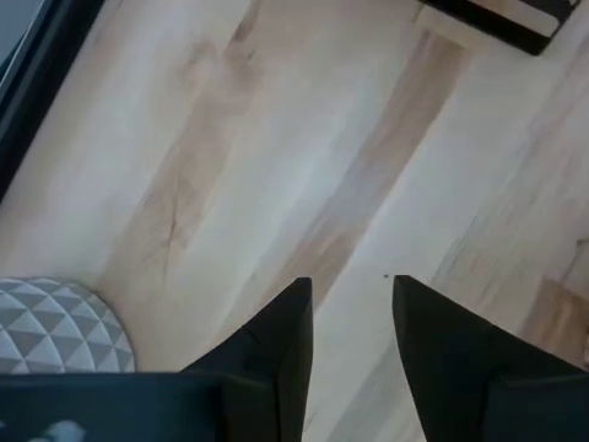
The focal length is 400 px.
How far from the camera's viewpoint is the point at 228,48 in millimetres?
250

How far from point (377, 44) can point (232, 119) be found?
0.096 metres

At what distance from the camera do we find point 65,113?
0.914 feet

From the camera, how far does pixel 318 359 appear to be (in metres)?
0.227

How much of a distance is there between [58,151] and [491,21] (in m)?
0.283

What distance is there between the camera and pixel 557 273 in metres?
0.197

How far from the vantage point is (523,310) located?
200 millimetres

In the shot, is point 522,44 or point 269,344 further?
point 522,44

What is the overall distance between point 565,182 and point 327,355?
0.519 ft

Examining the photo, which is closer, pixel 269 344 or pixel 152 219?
pixel 269 344

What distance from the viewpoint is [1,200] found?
28.9 cm

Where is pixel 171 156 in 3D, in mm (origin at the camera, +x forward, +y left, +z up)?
(257, 78, 41)

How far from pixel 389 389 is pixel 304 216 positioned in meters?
0.108

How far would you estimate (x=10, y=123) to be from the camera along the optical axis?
0.268 meters

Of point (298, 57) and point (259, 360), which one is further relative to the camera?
point (298, 57)

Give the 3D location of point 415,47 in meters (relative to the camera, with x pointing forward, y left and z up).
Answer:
(0.220, -0.068, 0.098)

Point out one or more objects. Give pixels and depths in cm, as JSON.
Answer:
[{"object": "patterned pot", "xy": [17, 325], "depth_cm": 19.8}]

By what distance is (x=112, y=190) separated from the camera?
0.877ft
